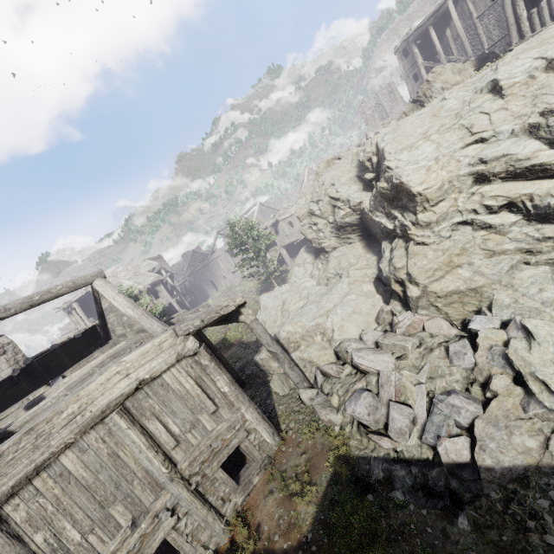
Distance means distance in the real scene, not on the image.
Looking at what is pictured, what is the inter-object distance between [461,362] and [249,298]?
25283mm

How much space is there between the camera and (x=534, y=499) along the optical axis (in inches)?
174

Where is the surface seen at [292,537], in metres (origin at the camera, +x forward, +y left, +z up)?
(6.08, -0.33, -5.73)

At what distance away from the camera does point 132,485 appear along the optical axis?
6148 mm

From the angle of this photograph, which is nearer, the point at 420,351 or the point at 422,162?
the point at 420,351

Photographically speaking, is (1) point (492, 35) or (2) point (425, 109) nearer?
(2) point (425, 109)

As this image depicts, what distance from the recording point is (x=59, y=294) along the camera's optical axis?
9711 mm

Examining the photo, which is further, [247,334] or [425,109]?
[247,334]

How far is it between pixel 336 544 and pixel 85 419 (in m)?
5.69

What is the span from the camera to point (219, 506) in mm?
7086

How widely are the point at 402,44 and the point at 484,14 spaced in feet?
24.9

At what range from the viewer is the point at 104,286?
9945mm

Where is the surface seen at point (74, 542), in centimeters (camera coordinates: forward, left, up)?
(535, 392, -513)

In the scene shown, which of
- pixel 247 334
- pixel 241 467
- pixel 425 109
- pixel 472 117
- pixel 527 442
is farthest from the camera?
pixel 247 334

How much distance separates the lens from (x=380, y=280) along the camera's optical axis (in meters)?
11.7

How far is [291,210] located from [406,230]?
24.4 metres

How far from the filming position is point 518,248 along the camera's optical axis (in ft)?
23.1

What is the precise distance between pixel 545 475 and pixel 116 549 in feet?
26.7

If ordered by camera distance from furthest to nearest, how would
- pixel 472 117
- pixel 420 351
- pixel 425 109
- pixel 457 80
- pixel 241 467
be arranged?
pixel 457 80 > pixel 425 109 > pixel 241 467 > pixel 472 117 > pixel 420 351

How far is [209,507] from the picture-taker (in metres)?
6.86

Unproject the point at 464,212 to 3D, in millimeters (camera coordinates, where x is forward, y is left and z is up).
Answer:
(7742, -5238, 1802)

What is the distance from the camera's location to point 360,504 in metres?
5.63

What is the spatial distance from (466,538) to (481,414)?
81.1 inches
